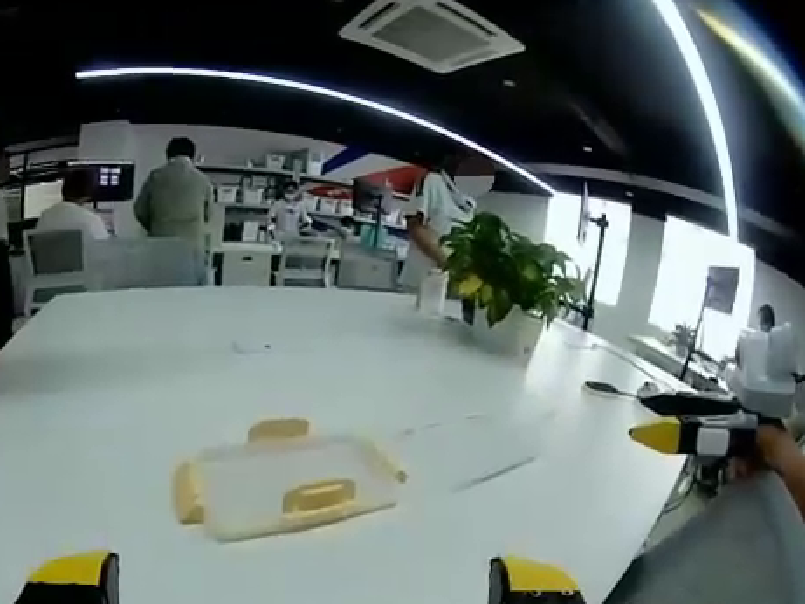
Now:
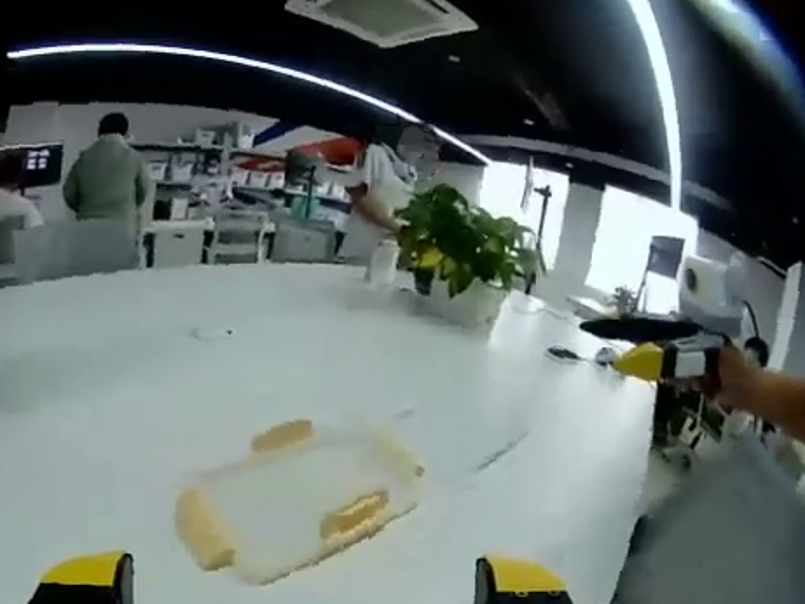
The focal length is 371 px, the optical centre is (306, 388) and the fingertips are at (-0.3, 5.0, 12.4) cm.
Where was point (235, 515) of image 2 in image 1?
[215, 485]
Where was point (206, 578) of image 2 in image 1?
[181, 531]
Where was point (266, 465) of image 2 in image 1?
[258, 454]
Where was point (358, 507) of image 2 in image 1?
[321, 490]
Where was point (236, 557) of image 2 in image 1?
[206, 516]
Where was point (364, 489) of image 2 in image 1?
[330, 477]
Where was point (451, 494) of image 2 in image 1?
[430, 501]
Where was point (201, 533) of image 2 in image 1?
[185, 495]
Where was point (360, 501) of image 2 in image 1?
[324, 486]
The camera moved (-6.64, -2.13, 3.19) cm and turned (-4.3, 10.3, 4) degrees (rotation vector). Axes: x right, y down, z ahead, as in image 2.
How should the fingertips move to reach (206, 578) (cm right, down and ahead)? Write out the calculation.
Same point in image 1: (181, 531)
Lens distortion: noticeable, but triangulation still works here
Corrected for the turn = (181, 531) rotated by (4.3, -10.3, -4) degrees = (116, 521)
Disparity in x = 116 - 206 = -90 px
Pixels from centre = 116 - 306 = -190 px
Depth = (focal length * move right - pixels from centre * move ahead) / disparity = (371 * (-6.64) - (-190) * 3.19) / (-90) = (-2463.44 - (-606.1)) / (-90) = -1857.34 / (-90) = 20.6 cm
Right of the camera ~ -6.3 cm
Down from the camera ~ 12.0 cm
From the fingertips = (right, down, depth) - fingertips = (-6.3, 12.0, 20.6) - (-0.3, 5.0, 12.4) = (-6.0, 7.0, 8.2) cm
Would closing now pinch that exact spot? no
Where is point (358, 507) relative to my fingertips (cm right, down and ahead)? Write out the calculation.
Same point in image 1: (321, 490)
Lens distortion: small
Corrected for the turn = (321, 490) rotated by (4.3, -10.3, -4) degrees = (260, 462)
Disparity in x = 260 - 358 = -98 px
Pixels from centre = 260 - 306 = -46 px
Depth = (focal length * move right - pixels from centre * move ahead) / disparity = (371 * (-6.64) - (-46) * 3.19) / (-98) = (-2463.44 - (-146.74)) / (-98) = -2316.7 / (-98) = 23.6 cm
Right of the camera ~ 3.5 cm
Down from the camera ~ 7.9 cm
From the fingertips = (right, down, depth) - fingertips = (3.5, 7.9, 23.6) - (-0.3, 5.0, 12.4) = (3.8, 2.9, 11.2) cm
Would closing now pinch that exact spot? no
